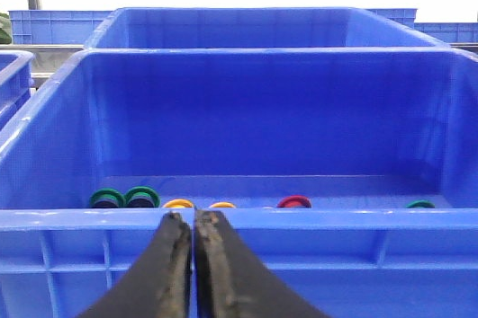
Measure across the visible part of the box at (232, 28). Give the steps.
Real size: about 42.9 cm
Edges: (97, 28), (409, 28)
Size in the image = 409 - 97 = 312 px
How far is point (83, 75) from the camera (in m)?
0.47
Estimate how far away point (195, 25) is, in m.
0.80
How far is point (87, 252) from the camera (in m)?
0.21
